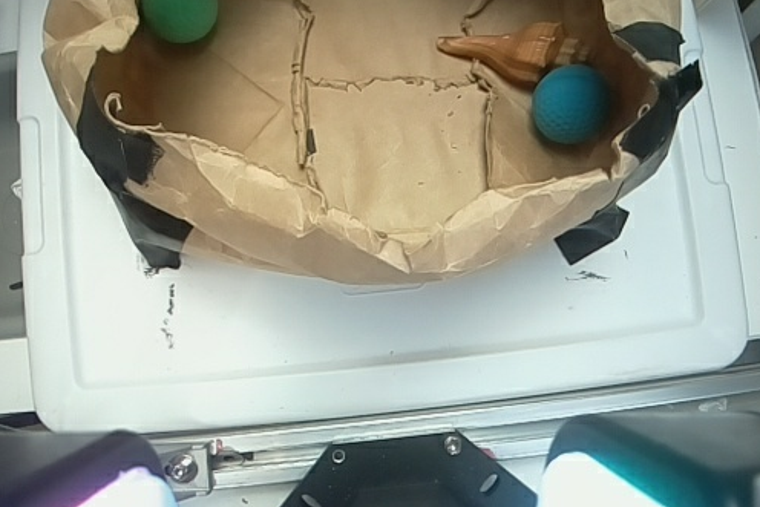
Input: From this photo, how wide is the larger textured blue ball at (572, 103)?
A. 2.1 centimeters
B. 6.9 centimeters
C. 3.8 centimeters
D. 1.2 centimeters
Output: C
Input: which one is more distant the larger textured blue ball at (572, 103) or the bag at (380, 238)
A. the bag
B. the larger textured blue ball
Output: B
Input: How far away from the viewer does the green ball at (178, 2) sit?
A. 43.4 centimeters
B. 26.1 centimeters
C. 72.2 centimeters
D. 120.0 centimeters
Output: B
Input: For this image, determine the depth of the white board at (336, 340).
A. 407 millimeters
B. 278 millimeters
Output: B
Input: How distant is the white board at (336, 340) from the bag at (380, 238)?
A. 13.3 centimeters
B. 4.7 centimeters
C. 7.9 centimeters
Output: A
